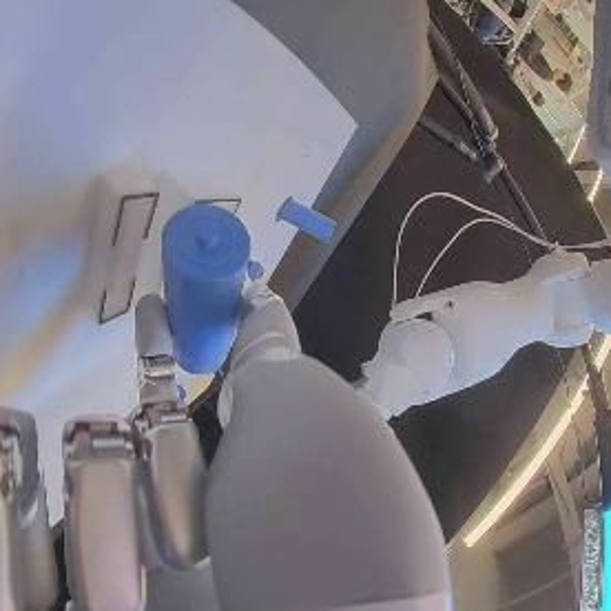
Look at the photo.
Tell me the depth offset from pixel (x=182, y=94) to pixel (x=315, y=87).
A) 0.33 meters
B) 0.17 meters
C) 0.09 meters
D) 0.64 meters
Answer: C)
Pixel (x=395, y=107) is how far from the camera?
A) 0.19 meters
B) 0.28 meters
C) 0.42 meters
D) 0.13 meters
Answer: C)
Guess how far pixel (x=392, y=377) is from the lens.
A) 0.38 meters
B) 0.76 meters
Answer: A)
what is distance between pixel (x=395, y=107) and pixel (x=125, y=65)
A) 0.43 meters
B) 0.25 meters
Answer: A)
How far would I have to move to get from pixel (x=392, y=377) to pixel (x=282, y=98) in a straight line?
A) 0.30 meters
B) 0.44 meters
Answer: A)
